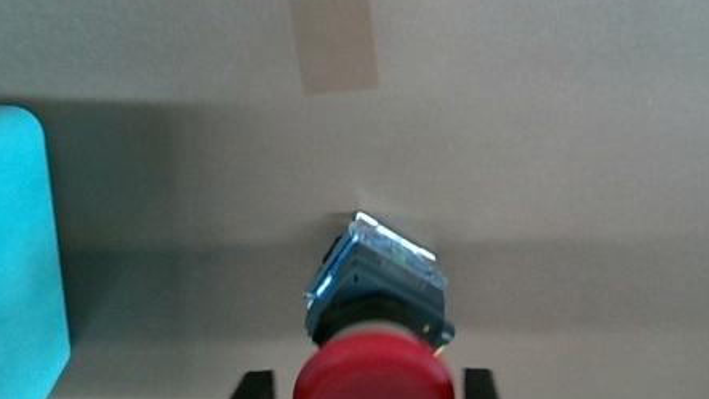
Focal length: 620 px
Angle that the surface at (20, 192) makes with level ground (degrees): 85 degrees
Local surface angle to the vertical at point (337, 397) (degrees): 88 degrees
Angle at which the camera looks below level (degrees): 69 degrees
